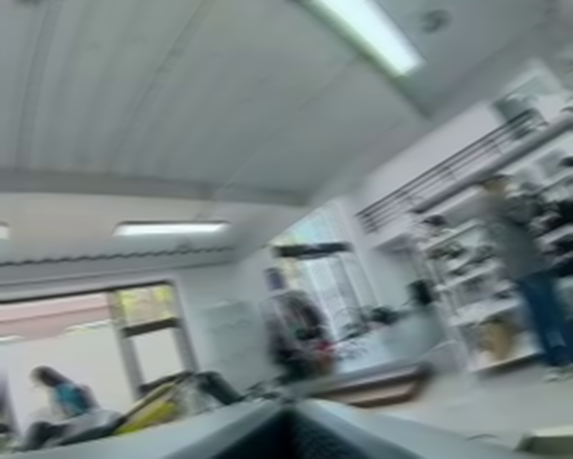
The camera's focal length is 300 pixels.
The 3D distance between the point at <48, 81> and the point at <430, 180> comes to 8.72 m.
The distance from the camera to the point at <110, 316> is 3.89 m.
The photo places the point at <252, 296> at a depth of 5.35 m.
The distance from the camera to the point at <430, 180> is 8.17 m.
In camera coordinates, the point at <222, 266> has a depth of 5.27 m.
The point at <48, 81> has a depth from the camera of 1.43 m.
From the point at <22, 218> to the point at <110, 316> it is 2.07 m.
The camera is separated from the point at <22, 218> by 2.34 m.
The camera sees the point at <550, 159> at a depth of 6.26 m.
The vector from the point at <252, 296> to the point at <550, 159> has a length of 8.01 m.
